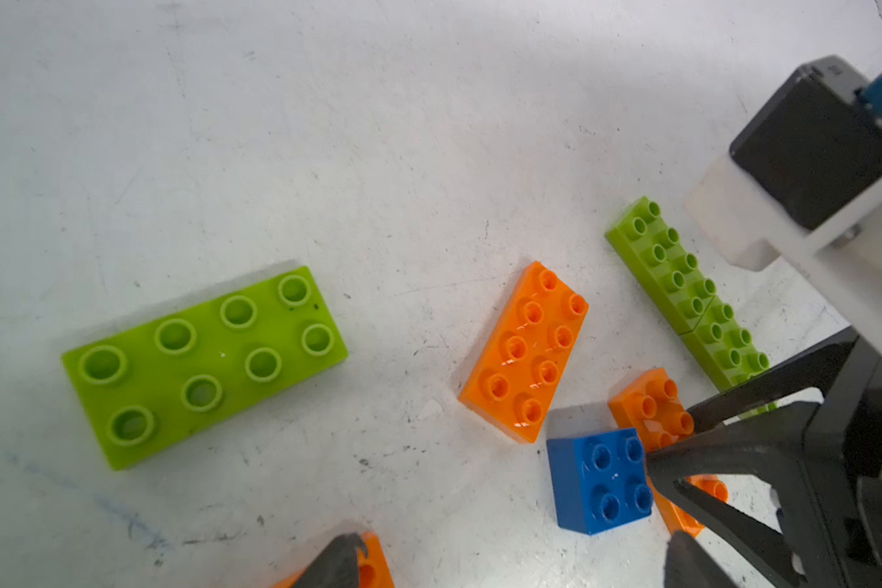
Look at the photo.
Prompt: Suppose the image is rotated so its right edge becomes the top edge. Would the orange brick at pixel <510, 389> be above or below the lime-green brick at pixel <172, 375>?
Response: above

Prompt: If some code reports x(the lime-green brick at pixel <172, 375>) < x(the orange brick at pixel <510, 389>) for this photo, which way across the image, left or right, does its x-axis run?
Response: right

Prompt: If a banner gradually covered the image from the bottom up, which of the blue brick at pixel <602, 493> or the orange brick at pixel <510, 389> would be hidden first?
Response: the blue brick

